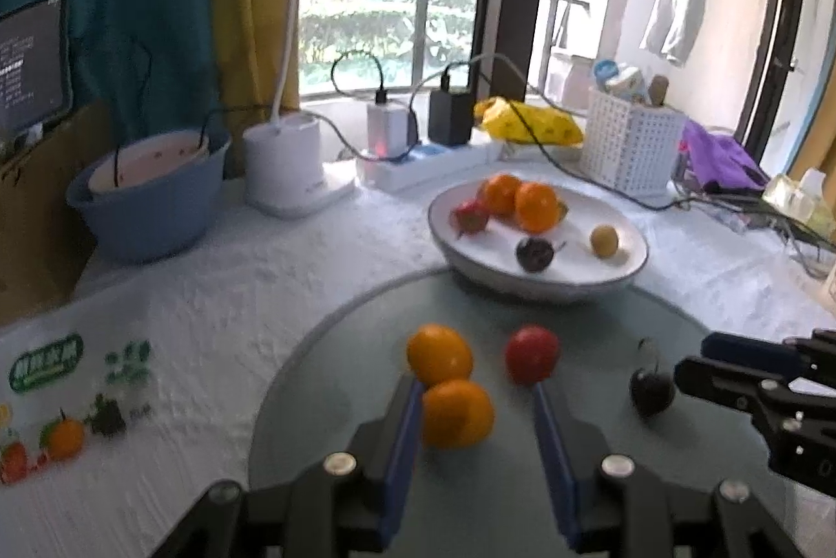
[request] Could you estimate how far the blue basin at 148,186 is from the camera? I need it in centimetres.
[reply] 20.2 cm
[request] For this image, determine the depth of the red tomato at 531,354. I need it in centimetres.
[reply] 20.6 cm
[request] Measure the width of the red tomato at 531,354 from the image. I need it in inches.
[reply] 1.2 in
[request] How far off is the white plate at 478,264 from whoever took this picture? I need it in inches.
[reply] 9.7 in
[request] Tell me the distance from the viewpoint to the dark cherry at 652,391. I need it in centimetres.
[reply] 19.6 cm
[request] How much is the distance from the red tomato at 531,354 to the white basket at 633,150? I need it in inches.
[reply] 12.4 in
